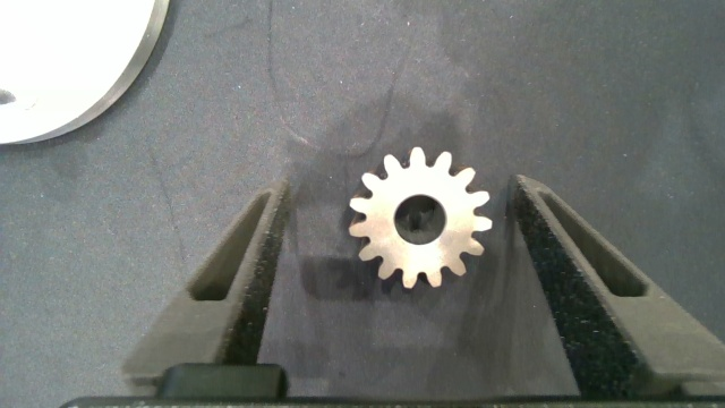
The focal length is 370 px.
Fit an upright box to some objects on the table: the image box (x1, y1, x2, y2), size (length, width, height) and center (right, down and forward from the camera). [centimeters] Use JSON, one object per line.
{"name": "small metal gear", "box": [349, 147, 492, 288], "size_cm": [3.9, 3.9, 2.4], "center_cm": [1.7, 0.3, 11.9]}

